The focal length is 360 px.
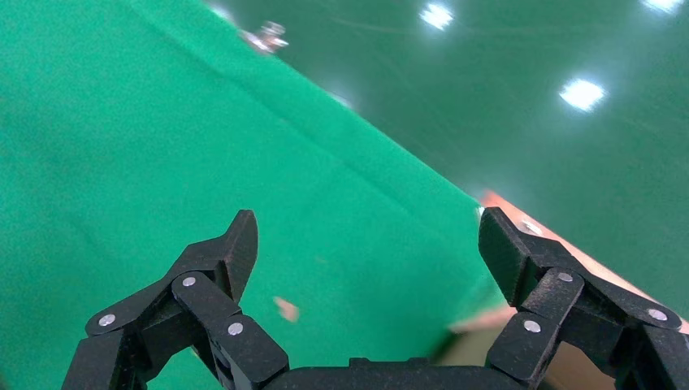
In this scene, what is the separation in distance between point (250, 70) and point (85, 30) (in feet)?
1.141

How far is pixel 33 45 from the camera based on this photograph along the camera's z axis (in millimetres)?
650

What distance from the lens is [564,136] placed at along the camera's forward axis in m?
0.496

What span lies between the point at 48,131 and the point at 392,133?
0.560 metres

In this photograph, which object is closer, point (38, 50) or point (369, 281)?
point (369, 281)

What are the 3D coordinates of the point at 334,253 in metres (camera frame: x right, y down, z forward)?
(-0.016, 0.071, 0.468)

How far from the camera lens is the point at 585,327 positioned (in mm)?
98

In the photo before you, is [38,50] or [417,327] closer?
[417,327]

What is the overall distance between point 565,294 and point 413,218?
38.1 centimetres

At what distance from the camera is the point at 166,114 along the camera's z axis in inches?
22.34

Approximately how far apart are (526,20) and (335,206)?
43.5cm

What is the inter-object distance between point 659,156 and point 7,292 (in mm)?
914

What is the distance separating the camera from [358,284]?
1.481 feet

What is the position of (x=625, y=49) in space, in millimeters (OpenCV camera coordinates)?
(423, -226, 533)

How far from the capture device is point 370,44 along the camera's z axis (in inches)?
22.98

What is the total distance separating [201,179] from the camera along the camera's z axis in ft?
1.713

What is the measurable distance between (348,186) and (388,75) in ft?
0.654

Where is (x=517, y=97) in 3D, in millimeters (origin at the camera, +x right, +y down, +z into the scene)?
(253, -152, 524)

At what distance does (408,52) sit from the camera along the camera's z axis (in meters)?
0.570

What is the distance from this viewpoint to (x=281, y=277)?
465 mm
